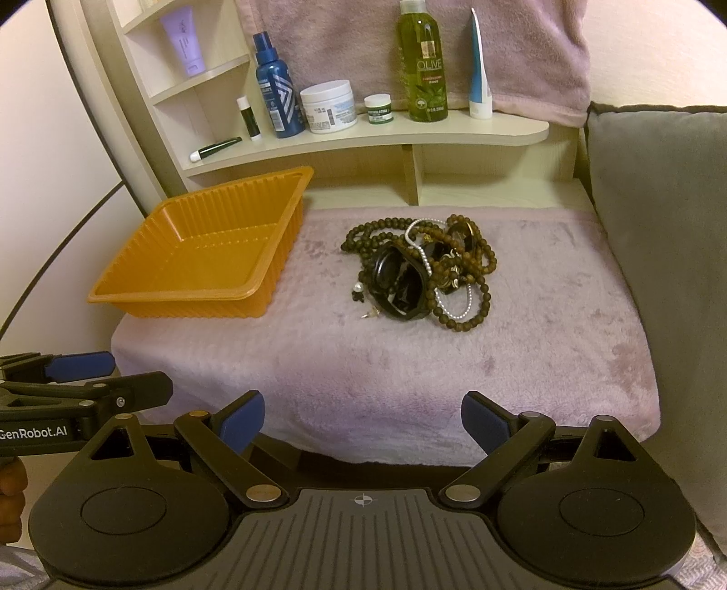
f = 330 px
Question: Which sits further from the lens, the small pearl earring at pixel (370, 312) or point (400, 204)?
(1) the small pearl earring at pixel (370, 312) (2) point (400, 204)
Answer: 2

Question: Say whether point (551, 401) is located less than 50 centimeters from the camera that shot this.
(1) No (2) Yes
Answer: 2

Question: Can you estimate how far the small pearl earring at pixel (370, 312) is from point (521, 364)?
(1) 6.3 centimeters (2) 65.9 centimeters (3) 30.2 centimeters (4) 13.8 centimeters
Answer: 4

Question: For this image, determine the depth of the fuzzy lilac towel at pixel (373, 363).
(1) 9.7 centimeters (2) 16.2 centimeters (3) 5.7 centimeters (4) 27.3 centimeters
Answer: 4

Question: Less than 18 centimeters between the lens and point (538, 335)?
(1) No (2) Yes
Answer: 1

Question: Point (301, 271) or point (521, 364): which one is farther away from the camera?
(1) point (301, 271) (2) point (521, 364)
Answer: 1

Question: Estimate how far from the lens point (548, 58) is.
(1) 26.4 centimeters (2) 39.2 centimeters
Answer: 1

